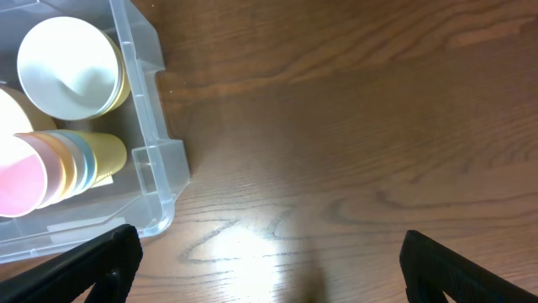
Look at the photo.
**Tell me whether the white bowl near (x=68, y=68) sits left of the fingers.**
Yes

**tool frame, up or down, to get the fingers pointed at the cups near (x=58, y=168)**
Down

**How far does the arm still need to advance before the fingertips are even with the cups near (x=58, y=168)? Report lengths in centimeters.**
Roughly 15.2 centimeters

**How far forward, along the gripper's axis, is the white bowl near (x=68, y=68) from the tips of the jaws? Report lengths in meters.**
Roughly 0.281 meters

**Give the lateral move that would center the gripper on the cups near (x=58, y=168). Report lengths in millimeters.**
Left: 198 millimeters

